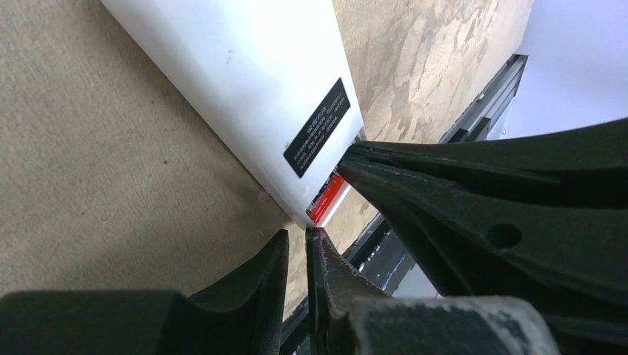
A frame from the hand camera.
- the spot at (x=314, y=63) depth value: 0.102 m
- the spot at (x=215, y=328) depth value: 0.045 m
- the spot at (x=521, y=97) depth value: 0.580 m
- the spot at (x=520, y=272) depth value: 0.092 m
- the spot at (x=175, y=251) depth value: 0.107 m
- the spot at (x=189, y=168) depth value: 0.100 m
